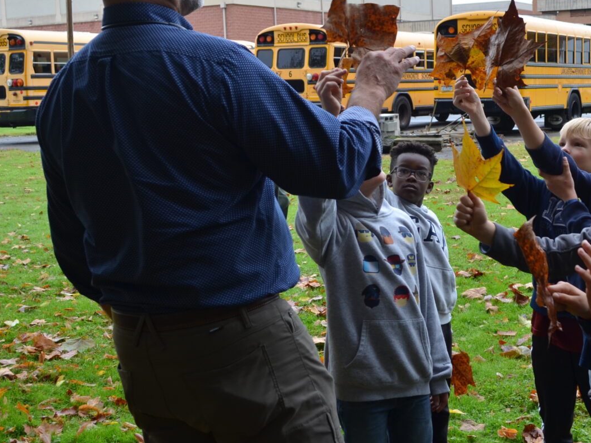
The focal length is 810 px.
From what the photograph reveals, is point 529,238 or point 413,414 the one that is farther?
point 413,414

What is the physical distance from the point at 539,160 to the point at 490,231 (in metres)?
0.48

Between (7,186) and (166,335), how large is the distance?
13.5m

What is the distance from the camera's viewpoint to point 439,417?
3942mm

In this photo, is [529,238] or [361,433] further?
[361,433]

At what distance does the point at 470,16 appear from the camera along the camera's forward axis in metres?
18.9

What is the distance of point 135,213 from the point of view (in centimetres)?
207

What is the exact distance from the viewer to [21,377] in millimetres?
5627

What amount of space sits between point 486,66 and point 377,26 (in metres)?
0.36

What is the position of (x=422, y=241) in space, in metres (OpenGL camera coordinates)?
(0.54, -0.08, -3.39)

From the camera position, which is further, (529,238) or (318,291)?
(318,291)

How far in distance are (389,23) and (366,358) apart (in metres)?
1.17

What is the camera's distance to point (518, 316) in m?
6.26

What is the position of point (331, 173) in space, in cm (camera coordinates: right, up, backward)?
(9, 12, -202)

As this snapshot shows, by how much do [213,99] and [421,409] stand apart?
1.53 m

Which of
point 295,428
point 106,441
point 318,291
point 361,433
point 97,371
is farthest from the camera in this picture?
point 318,291

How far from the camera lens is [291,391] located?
2.07 m

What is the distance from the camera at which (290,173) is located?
2003 millimetres

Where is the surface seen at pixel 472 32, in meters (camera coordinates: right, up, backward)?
(0.55, 0.59, -2.47)

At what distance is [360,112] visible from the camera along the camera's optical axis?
7.09 ft

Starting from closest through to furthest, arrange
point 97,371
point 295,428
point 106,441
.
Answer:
point 295,428
point 106,441
point 97,371

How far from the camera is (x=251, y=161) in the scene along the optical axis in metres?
2.05

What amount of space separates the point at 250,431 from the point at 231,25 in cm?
4963
